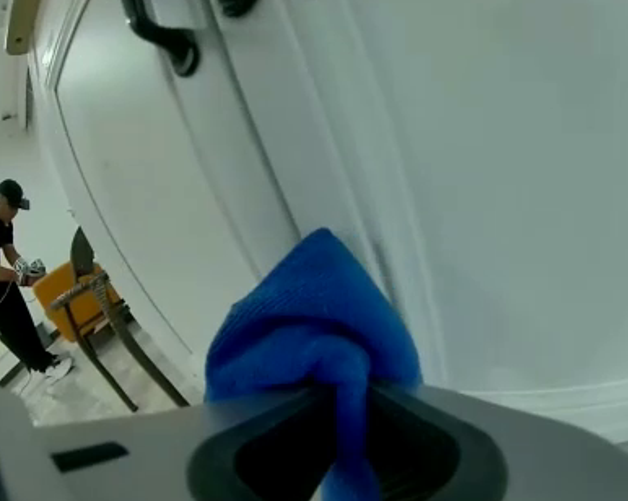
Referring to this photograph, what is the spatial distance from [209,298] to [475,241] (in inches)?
7.79

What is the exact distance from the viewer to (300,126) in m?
0.092

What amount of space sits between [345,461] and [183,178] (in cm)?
17.7

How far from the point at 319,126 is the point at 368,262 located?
6.2 cm

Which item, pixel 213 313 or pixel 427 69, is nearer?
pixel 427 69

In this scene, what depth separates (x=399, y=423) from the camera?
72 millimetres

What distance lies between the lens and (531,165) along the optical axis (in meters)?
0.061

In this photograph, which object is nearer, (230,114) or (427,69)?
(427,69)

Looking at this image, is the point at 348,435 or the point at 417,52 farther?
the point at 348,435

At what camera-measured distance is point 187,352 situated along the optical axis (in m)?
0.313

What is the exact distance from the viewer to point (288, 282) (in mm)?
106

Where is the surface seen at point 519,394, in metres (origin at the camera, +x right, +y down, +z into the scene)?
(0.128, 0.093, 0.109)

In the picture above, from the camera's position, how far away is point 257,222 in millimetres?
128

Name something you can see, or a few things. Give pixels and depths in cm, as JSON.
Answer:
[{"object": "bunched blue cloth", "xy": [313, 337], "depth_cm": 10.1}]

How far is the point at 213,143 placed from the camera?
0.377 ft

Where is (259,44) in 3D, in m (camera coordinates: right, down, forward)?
(-0.024, -0.080, 0.081)

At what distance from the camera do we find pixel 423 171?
0.264 ft
